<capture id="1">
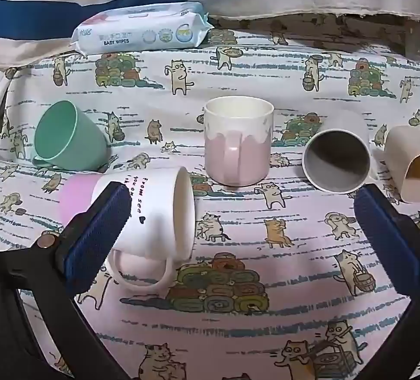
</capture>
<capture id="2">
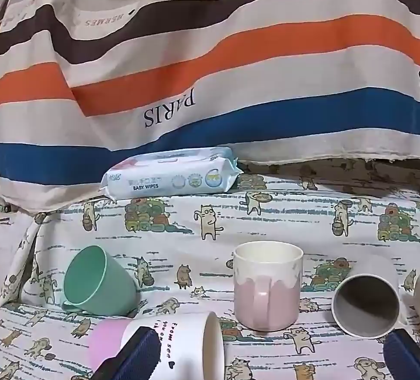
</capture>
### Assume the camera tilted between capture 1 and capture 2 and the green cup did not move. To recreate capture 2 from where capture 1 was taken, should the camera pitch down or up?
up

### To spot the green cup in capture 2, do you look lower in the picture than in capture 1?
yes

